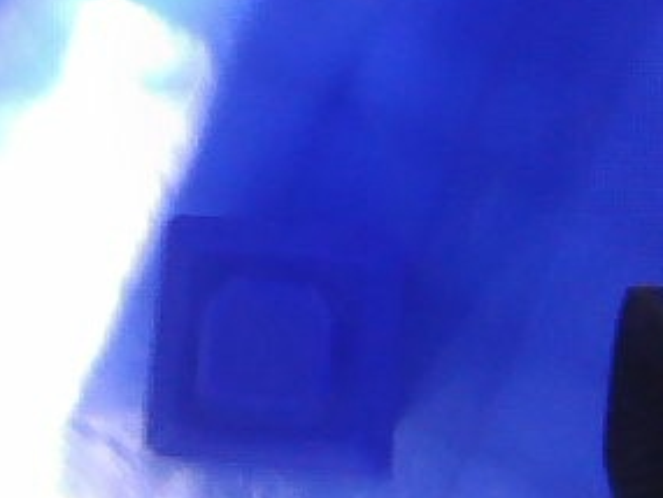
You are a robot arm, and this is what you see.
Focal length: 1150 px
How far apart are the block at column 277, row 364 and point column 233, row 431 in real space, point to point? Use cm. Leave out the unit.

1.3

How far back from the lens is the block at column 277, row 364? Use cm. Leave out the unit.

20.1

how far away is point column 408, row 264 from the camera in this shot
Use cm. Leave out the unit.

29.6

